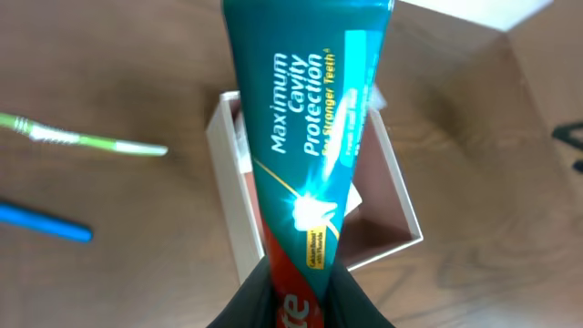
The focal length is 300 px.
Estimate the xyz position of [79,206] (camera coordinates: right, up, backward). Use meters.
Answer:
(-0.204, -0.040, -0.280)

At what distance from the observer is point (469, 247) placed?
50.4 centimetres

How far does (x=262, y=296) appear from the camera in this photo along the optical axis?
67 mm

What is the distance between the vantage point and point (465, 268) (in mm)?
482

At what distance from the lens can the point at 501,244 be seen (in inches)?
21.45

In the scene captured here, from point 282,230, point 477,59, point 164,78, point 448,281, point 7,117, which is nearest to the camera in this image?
point 282,230

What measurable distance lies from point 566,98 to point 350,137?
0.998m

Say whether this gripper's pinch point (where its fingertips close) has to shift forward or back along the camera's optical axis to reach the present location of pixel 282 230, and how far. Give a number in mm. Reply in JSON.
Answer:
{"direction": "back", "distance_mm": 32}

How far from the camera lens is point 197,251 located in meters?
0.313

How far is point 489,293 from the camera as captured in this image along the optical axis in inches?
19.26

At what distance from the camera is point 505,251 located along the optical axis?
0.542 m

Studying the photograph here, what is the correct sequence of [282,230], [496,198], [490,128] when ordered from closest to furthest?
1. [282,230]
2. [496,198]
3. [490,128]

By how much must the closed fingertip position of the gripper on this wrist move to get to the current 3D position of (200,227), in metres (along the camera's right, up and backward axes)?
(-0.100, -0.034, -0.227)

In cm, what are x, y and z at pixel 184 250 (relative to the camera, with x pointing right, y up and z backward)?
(-11.4, -8.9, -30.8)

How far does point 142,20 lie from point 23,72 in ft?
0.463

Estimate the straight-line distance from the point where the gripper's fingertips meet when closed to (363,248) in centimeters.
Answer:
31.3

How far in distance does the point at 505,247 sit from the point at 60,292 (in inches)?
26.27

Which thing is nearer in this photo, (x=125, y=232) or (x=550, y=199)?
(x=125, y=232)

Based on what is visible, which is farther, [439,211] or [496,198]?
[496,198]

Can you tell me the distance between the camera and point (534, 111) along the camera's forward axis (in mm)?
784

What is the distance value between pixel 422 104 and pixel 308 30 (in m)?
0.585

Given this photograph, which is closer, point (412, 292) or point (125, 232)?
point (125, 232)

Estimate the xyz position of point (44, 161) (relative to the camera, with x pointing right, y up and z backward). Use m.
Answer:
(-0.237, 0.003, -0.278)

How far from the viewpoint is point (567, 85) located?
753 millimetres

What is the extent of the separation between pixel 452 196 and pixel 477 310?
185 millimetres

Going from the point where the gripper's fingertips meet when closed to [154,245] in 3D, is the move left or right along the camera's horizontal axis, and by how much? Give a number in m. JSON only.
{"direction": "left", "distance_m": 0.140}
